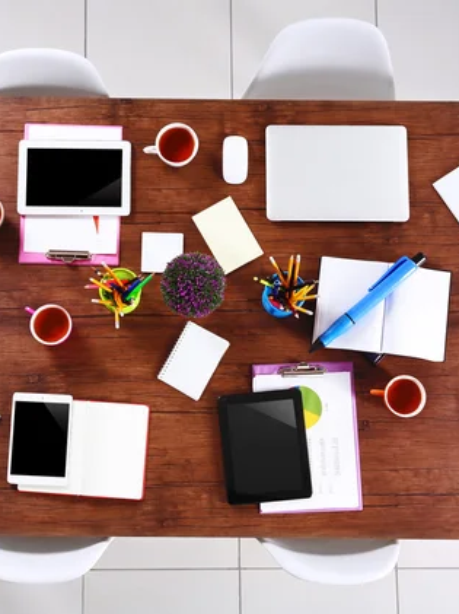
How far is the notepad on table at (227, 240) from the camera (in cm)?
145.3
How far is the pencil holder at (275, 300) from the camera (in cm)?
139.7
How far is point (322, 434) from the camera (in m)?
1.391
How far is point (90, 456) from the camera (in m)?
1.380
